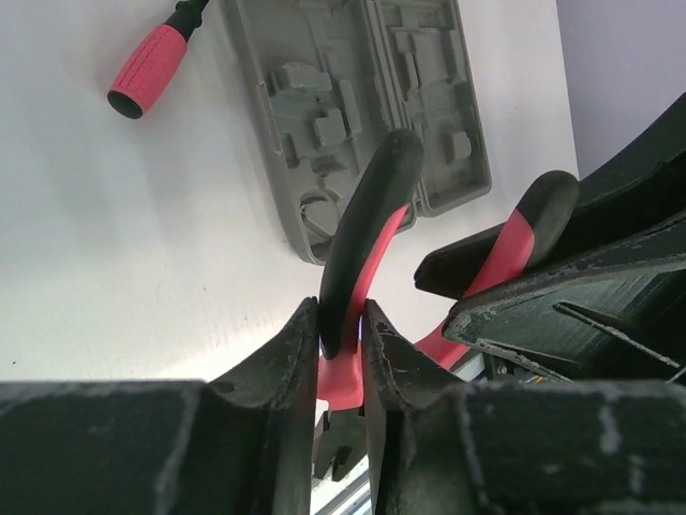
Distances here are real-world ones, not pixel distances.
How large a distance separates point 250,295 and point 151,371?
0.075 metres

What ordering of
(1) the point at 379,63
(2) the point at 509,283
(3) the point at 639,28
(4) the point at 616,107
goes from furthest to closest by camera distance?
(4) the point at 616,107 > (3) the point at 639,28 > (1) the point at 379,63 > (2) the point at 509,283

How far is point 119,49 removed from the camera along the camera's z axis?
0.230 meters

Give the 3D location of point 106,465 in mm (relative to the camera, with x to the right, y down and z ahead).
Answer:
(-17, 15, 30)

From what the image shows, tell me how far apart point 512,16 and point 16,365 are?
61.0 centimetres

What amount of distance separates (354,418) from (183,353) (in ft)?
0.465

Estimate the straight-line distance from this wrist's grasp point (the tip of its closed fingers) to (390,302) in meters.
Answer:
0.226

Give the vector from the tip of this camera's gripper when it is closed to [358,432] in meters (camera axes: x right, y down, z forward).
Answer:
(0.007, 0.048, 0.010)

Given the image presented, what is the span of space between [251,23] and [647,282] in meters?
0.273

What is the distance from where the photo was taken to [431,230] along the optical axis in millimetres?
410

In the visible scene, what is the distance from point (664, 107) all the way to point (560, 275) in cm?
66.2

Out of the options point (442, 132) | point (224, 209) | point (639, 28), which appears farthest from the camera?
point (639, 28)

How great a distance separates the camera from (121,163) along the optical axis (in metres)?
0.230

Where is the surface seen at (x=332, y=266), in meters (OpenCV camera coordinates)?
(-0.004, 0.003, 0.127)

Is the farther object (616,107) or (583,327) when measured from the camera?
(616,107)

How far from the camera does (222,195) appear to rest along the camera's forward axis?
268mm

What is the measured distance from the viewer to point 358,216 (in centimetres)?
11.9

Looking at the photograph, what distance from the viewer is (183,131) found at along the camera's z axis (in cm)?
25.3

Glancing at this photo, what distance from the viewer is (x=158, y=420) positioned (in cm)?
3.2

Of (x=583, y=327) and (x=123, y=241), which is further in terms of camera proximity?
(x=123, y=241)

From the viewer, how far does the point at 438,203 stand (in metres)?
0.389

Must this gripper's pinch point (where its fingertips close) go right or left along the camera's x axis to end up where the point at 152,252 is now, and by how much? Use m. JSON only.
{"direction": "left", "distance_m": 0.110}

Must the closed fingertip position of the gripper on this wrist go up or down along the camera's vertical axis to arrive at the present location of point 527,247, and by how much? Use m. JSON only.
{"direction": "up", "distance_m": 0.022}

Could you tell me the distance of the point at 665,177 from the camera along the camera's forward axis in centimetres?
14.2

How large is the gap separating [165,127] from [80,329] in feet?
0.404

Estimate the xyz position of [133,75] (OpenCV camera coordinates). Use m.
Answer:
(-0.111, -0.095, 0.216)

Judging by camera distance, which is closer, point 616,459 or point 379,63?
point 616,459
